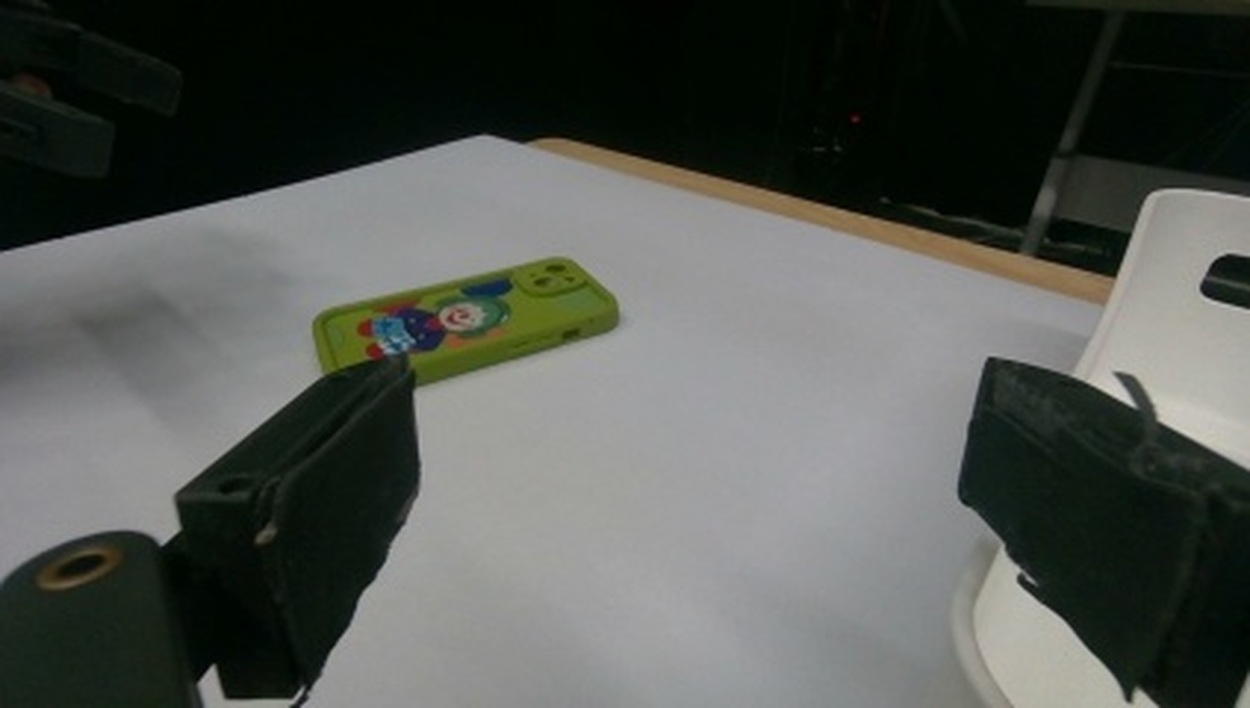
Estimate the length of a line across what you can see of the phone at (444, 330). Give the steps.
Real size ~ 15.1 cm
Endpoints: (319, 358), (609, 294)
Size in the image = sqrt((609 - 319)**2 + (358 - 294)**2) = 297 px
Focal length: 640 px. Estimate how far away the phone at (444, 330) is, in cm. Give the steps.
Depth = focal length * real size / size in the image = 640 * 15.1 / 297 = 32.5 cm
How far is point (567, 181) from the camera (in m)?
0.556
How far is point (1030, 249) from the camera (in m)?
1.555
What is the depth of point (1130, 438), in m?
0.068
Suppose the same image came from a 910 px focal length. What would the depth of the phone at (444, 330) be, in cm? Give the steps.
Depth = focal length * real size / size in the image = 910 * 15.1 / 297 = 46.3 cm
